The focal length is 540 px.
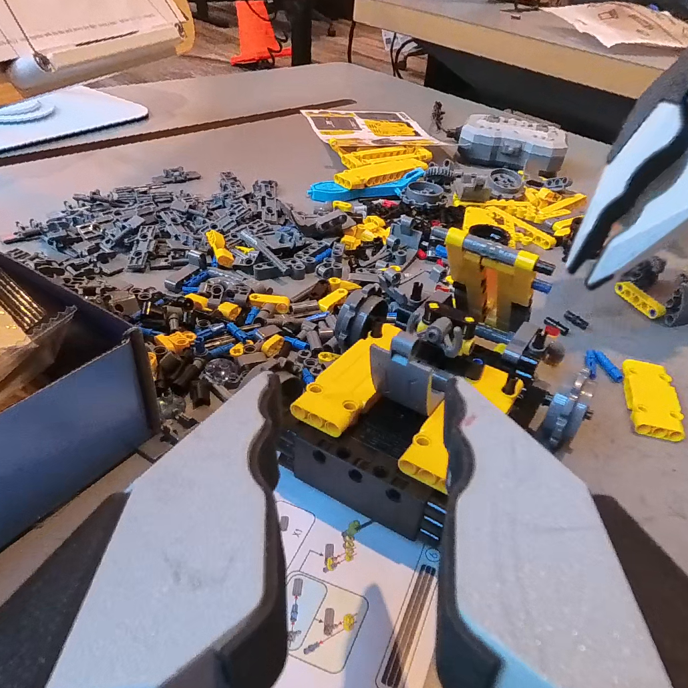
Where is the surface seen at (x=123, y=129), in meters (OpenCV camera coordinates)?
(-0.212, -0.199, 0.572)

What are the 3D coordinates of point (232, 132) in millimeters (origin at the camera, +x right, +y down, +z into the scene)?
(-112, -206, 596)

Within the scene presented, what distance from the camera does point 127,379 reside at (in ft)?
0.695

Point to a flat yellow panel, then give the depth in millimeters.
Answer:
(653,400), 276 millimeters

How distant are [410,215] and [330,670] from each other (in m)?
0.358

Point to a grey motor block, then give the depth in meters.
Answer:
[511,140], 0.551 meters

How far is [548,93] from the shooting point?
2.442ft

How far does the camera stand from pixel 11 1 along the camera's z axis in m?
0.435

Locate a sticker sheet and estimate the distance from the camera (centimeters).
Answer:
(369, 126), 64.8 centimeters

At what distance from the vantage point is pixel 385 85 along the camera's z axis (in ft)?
2.680

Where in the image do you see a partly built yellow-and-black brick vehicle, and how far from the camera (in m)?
[411, 400], 0.206 m

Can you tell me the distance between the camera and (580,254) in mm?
332

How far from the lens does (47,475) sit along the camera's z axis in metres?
0.194

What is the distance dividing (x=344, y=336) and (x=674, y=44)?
644mm

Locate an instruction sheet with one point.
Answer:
(348, 608)

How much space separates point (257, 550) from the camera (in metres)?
0.078

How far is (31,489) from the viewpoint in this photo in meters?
0.190
